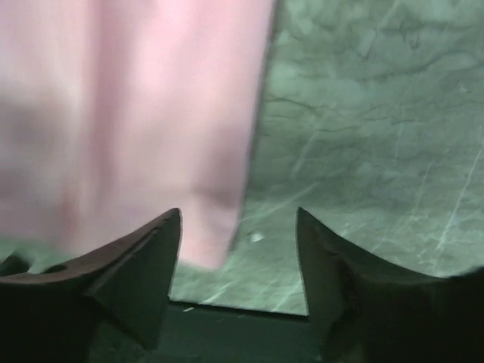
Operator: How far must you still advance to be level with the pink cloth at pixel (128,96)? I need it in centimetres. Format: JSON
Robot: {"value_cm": 5.1}
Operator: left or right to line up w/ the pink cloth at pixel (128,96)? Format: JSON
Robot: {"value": "left"}
